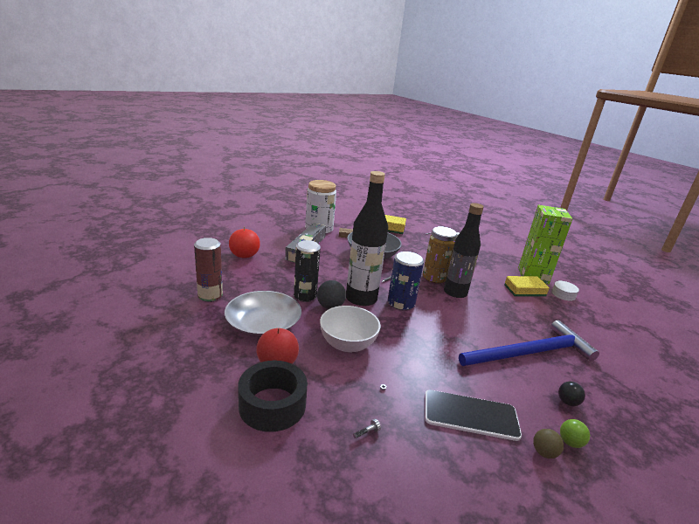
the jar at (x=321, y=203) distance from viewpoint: 128.0 cm.
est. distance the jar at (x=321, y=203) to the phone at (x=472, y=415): 75.2 cm.
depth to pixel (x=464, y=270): 104.4 cm.
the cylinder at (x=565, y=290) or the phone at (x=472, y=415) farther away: The cylinder.
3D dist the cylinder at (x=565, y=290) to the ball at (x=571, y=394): 42.3 cm.
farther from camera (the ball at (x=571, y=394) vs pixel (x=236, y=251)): Pixel (x=236, y=251).
